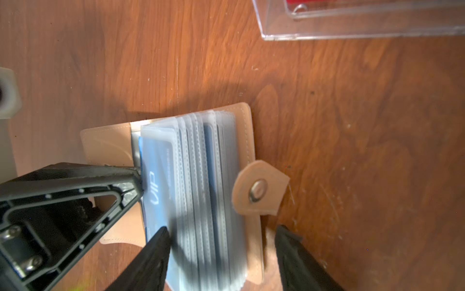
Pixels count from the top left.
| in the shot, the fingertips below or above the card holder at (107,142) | below |
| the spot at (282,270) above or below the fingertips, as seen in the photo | below |
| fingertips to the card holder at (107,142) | 4.6 in left; 0.7 in up; 3.1 in forward |
